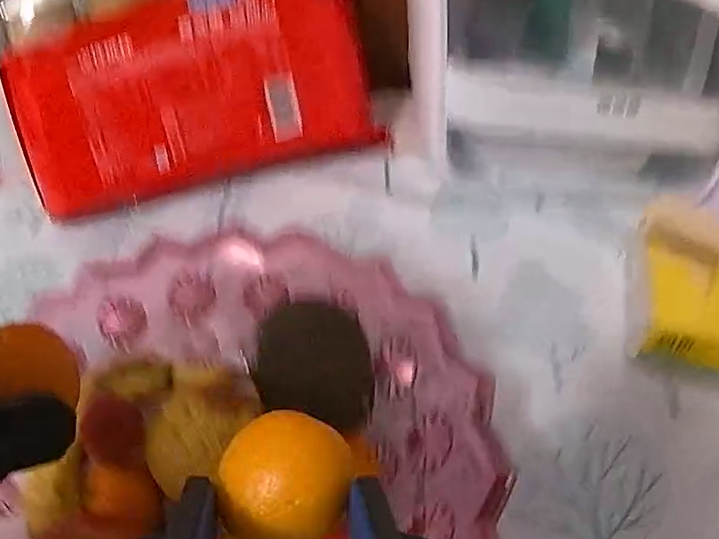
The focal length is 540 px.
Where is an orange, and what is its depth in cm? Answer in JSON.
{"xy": [286, 470], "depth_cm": 11.2}
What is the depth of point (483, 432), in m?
0.210
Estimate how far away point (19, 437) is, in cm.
11.7
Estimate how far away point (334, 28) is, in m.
0.362
